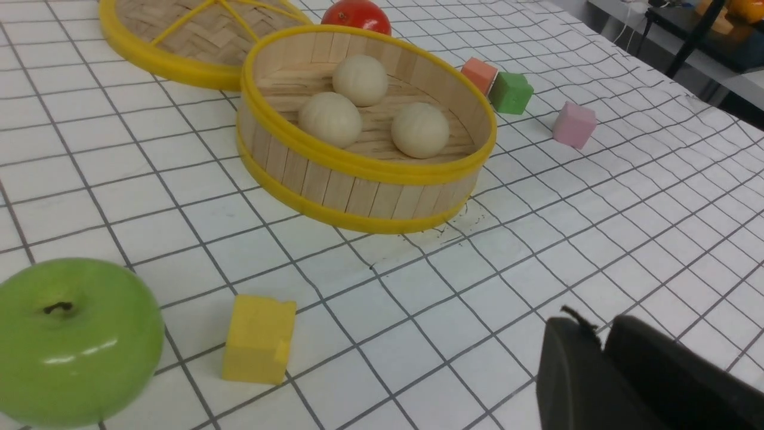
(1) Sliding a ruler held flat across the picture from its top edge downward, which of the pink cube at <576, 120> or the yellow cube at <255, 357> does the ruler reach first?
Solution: the pink cube
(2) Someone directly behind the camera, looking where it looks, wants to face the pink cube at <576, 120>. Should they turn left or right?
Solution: right
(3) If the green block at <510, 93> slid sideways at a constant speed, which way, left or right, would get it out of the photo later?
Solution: left
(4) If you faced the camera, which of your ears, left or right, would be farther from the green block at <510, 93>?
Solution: right
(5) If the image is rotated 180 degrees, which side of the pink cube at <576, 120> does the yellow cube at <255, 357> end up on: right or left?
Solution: right
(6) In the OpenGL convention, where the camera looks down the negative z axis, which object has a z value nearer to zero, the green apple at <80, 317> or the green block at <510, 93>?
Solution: the green apple
